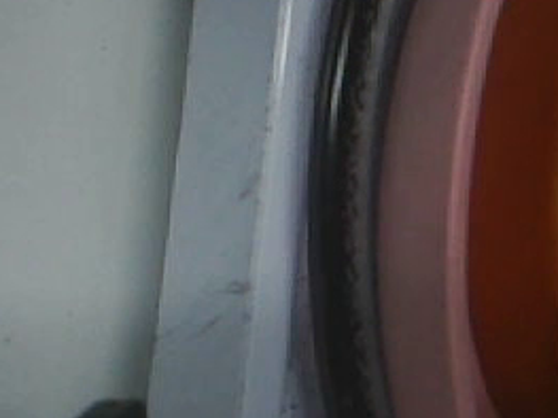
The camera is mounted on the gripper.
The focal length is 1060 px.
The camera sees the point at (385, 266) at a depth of 15.5 centimeters.
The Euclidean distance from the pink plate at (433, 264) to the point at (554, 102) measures 4.0 centimeters.
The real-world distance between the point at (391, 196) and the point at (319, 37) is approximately 3.2 centimeters.
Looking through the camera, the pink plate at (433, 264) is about 14.2 centimeters away.
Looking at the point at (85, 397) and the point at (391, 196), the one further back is the point at (85, 397).
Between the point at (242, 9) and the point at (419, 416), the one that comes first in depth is the point at (419, 416).
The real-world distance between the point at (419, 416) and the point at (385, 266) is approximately 2.2 centimeters.
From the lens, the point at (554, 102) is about 16.5 centimeters away.
